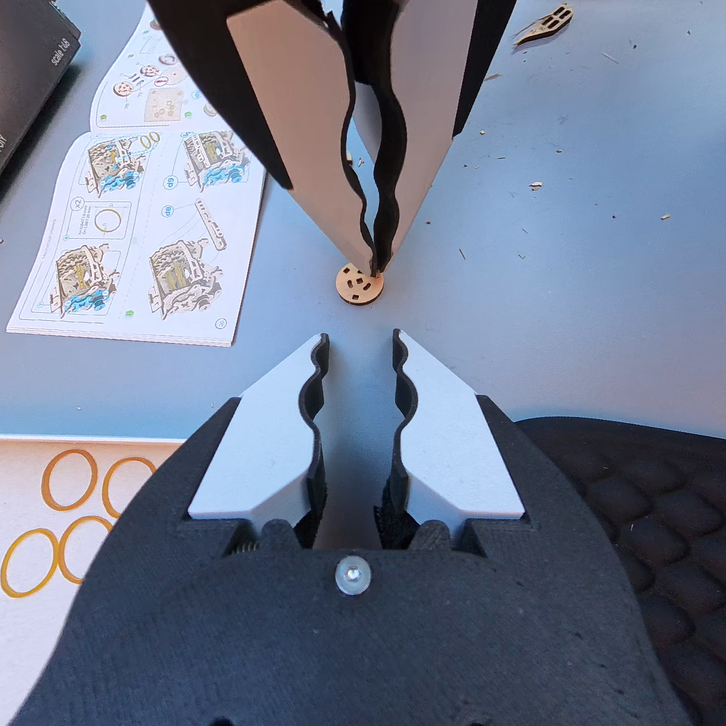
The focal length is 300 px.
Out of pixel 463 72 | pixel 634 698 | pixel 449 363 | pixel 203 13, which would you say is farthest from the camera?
pixel 449 363

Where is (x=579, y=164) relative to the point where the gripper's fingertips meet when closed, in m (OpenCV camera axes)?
(0.124, -0.099, 0.021)

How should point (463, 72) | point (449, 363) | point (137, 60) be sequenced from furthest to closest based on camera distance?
point (137, 60) > point (449, 363) > point (463, 72)

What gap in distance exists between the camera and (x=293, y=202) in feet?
0.61

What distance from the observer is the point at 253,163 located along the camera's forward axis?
0.19m

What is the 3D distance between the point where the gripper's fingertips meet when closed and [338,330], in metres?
0.01

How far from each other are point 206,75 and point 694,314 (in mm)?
212

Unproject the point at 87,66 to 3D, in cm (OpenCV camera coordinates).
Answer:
(-21.8, -23.5, 24.2)

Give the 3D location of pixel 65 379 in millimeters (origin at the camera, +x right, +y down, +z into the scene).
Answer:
(-164, 9, 168)

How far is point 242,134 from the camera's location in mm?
85

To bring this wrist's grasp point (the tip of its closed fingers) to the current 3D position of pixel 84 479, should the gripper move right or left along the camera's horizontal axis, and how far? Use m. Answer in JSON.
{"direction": "left", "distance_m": 0.137}

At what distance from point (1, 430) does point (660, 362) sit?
33.2 centimetres

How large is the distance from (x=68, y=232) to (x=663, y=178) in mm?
354

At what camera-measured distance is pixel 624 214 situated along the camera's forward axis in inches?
6.39

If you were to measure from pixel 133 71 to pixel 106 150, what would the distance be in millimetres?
79

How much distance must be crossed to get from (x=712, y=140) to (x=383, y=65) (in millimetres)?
211

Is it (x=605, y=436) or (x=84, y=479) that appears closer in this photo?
(x=605, y=436)

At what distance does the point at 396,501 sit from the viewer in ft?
0.25

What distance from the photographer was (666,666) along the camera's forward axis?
97 millimetres

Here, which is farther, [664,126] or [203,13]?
[664,126]

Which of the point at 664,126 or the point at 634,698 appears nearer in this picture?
the point at 634,698

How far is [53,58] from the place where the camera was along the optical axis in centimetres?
22.0

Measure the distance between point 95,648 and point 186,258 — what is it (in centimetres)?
18.4

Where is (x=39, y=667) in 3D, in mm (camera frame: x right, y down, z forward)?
(-137, 130, 130)

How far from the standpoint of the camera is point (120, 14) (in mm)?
258

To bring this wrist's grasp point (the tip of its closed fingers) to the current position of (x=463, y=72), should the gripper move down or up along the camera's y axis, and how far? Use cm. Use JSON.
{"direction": "up", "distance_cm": 7.2}

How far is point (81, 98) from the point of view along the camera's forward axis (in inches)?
9.11
